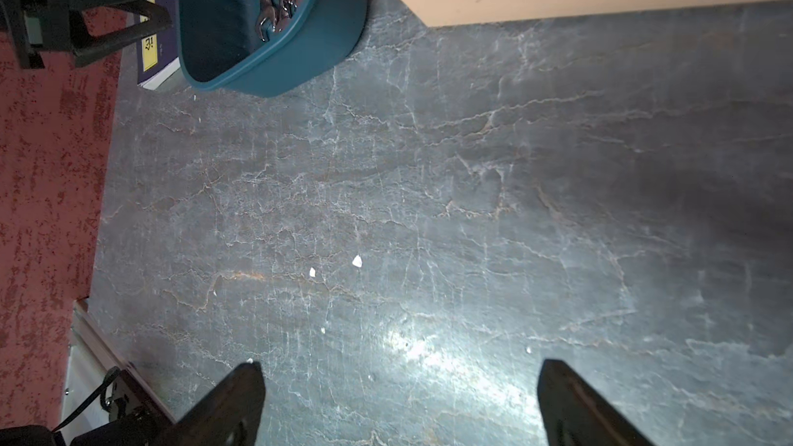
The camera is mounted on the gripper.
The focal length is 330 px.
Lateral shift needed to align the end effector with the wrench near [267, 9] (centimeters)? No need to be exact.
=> 13 to the left
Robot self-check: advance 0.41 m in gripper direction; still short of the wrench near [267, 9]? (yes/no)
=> No
